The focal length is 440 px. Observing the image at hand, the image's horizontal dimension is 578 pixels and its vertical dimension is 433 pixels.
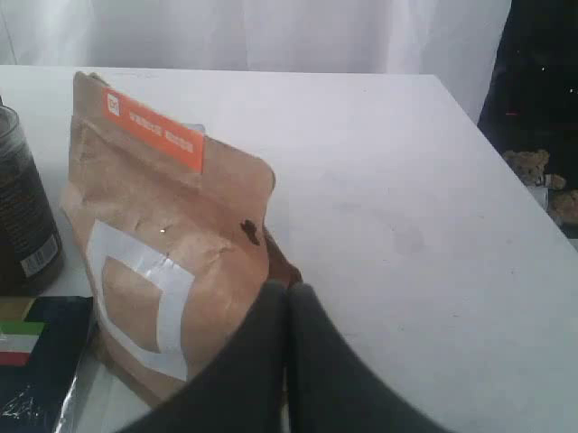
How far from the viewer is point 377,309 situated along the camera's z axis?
323mm

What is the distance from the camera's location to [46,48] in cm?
73.3

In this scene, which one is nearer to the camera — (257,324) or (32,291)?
(257,324)

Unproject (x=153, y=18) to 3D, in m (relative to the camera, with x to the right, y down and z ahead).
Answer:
(-0.212, -0.283, 0.709)

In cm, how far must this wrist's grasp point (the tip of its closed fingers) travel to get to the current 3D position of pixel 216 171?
7.4

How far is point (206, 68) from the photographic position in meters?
0.753

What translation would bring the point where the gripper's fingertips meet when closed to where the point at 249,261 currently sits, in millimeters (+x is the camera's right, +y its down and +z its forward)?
(-15, -6, 62)

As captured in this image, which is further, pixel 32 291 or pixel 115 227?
pixel 32 291

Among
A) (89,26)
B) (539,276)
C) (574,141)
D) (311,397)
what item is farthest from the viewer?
(574,141)

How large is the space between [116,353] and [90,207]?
0.299 ft

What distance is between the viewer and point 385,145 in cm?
52.0

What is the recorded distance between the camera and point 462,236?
0.391m

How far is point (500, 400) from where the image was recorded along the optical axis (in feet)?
0.881

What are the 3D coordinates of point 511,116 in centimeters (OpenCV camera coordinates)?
(84.2, -30.4, 169.4)

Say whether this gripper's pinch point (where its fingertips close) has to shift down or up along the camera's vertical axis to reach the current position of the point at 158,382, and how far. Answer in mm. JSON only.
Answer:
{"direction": "down", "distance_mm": 65}

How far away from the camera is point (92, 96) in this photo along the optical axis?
0.667 feet

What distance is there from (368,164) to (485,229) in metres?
0.139

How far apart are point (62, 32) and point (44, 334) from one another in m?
0.606

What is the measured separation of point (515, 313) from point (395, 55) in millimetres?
534

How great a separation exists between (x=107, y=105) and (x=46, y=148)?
13.66 inches

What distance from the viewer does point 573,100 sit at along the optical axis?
65.19 inches

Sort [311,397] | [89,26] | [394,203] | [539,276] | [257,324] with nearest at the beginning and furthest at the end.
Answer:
[311,397] < [257,324] < [539,276] < [394,203] < [89,26]

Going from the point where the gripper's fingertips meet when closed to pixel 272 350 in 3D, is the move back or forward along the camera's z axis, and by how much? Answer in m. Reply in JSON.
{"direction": "back", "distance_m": 0.036}

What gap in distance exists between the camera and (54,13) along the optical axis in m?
0.708

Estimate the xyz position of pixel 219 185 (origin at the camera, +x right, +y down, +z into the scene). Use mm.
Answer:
(-27, -5, 176)

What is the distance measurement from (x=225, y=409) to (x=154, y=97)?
59.6cm
